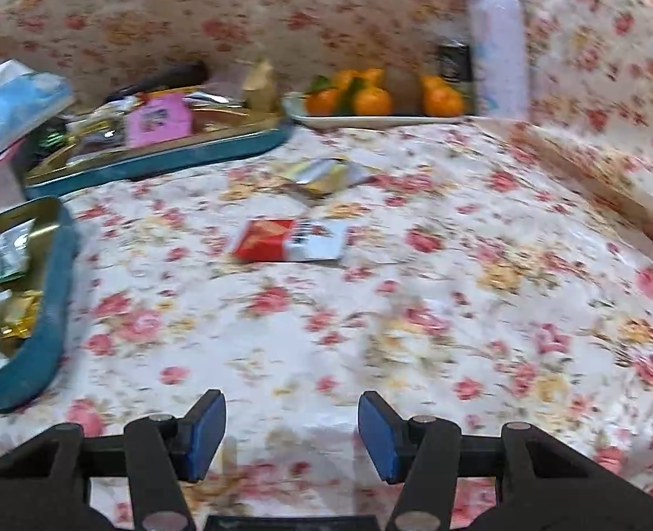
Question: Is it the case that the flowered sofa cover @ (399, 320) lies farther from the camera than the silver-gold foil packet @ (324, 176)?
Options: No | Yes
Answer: No

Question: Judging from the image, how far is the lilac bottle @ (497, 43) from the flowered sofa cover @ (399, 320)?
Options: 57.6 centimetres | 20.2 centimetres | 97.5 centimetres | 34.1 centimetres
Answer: 34.1 centimetres

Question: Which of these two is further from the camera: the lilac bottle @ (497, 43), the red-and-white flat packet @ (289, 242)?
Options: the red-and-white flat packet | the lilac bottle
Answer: the lilac bottle

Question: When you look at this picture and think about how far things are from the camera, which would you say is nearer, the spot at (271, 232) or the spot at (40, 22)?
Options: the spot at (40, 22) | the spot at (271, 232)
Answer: the spot at (271, 232)

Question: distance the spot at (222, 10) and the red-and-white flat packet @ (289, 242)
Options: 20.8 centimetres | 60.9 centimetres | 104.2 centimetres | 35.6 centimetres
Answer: 35.6 centimetres

